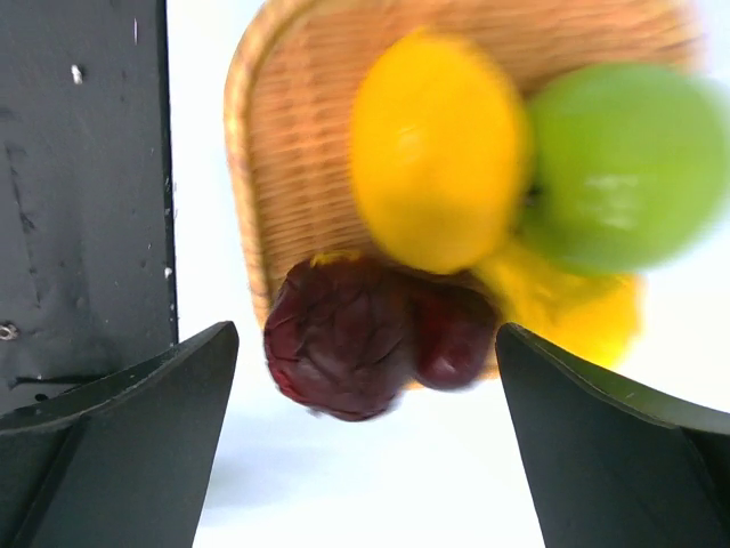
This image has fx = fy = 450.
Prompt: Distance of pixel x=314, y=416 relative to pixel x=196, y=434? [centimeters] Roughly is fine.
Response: 17 centimeters

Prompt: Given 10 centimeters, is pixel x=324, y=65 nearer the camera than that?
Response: nope

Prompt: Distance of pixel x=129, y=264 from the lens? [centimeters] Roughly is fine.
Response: 21 centimeters

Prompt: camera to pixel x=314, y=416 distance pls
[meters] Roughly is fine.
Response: 0.28 meters

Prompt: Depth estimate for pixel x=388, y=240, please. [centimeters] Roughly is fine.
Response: 16 centimeters

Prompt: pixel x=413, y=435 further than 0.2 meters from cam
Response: yep

